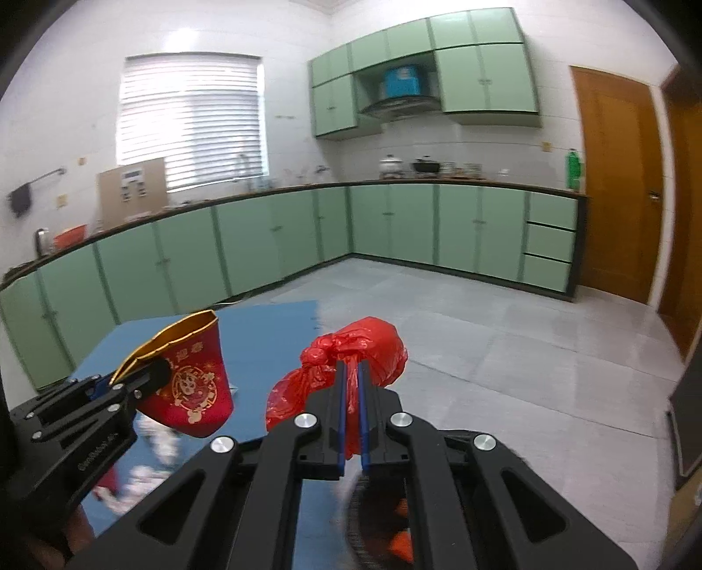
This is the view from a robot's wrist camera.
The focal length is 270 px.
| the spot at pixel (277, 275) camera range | 218.0 centimeters |
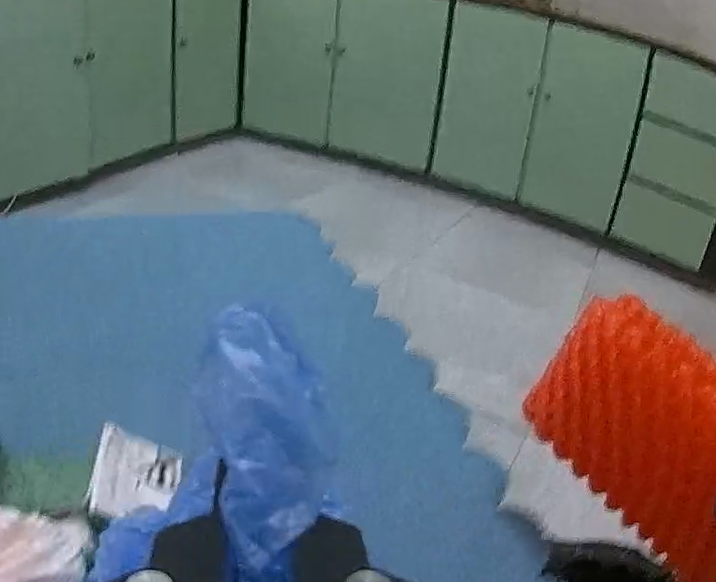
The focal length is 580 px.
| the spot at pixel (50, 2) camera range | 148.1 centimeters |
